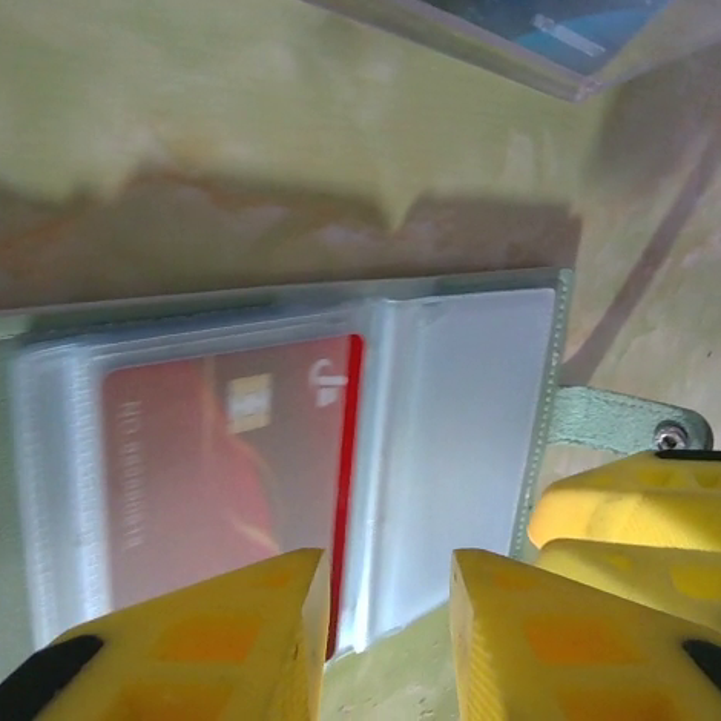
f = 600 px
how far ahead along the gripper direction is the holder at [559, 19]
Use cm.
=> 8.0
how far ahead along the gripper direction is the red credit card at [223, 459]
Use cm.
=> 1.9
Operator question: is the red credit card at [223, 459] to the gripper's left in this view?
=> yes
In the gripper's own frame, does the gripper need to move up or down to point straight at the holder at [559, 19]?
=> up
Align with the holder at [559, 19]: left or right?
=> right
